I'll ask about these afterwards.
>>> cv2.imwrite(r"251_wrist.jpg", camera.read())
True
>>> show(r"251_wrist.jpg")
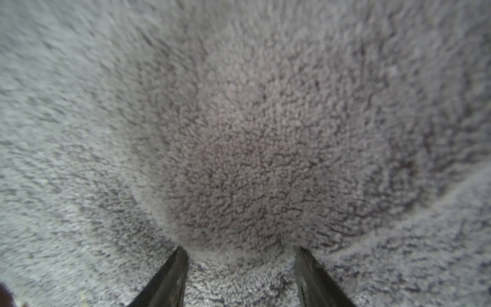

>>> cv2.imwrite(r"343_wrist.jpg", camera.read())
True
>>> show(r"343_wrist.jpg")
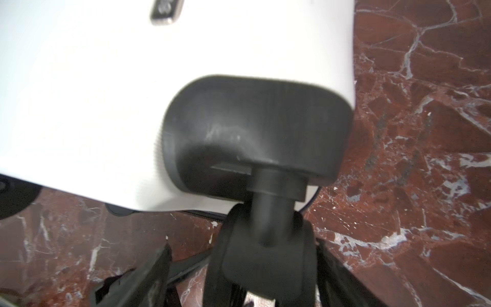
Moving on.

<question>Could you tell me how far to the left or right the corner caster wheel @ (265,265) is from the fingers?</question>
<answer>Right 0.4 in.</answer>
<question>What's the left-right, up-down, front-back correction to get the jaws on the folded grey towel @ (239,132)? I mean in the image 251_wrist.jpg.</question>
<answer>Right 0.1 in, up 2.3 in and forward 0.7 in.</answer>
